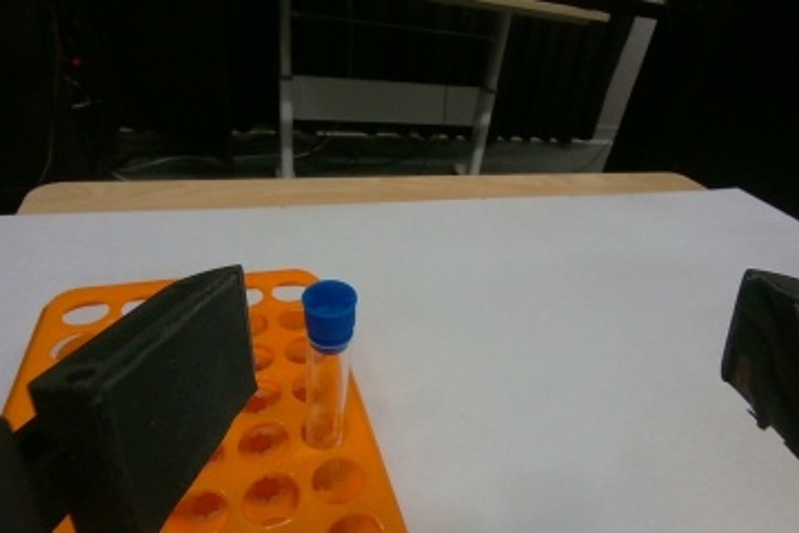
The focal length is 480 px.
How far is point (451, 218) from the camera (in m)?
0.452
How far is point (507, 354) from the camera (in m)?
0.312
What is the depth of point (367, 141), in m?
2.262
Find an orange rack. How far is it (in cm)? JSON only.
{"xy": [276, 485], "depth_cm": 17.0}
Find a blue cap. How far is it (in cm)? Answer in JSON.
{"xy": [329, 298], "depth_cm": 14.8}
